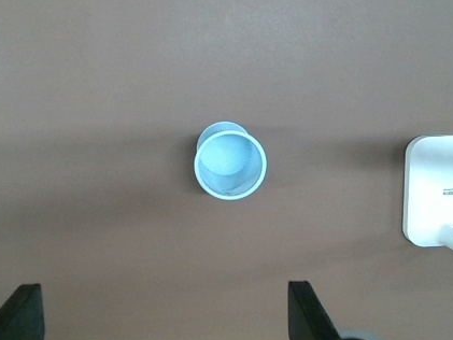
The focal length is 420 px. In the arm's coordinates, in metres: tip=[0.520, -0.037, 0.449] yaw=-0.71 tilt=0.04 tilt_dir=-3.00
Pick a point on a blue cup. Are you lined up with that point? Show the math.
Blue cup: at (230, 164)
Going straight down, the gripper lands at: (192, 134)
Error right in the image ≈ 0.054 m
Error up in the image ≈ -0.040 m
Image right, in the arm's axes = (cos(yaw), sin(yaw)) = (cos(-0.71), sin(-0.71)) = (0.758, -0.652)
Image up, in the arm's axes = (-sin(yaw), cos(yaw)) = (0.652, 0.758)
Move = error right × image right + error up × image up = 0.054 × (0.758, -0.652) + (-0.040) × (0.652, 0.758) = (0.015, -0.066) m
New position = tip + move = (0.520, -0.037) + (0.015, -0.066) = (0.535, -0.103) m
Distance to move = √(0.015² + (-0.066)²) = 0.068 m
Lined up (within 0.02 m)? 0.068 ≥ 0.02, so no
